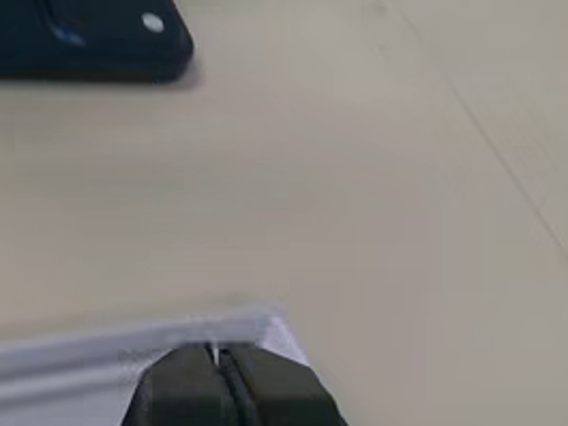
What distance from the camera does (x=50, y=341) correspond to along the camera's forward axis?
17.2 centimetres

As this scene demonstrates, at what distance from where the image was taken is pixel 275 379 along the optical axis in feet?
0.260

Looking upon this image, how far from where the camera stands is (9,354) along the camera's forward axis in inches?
6.54

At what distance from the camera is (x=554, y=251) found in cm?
28.5

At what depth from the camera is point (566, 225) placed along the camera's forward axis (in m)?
0.298

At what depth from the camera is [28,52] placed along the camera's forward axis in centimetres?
22.3

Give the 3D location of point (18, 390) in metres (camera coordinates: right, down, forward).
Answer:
(-0.053, 0.036, 0.162)

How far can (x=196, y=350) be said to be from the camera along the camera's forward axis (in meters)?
0.090

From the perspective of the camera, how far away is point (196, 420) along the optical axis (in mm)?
72

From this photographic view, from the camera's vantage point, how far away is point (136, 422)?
0.238 ft
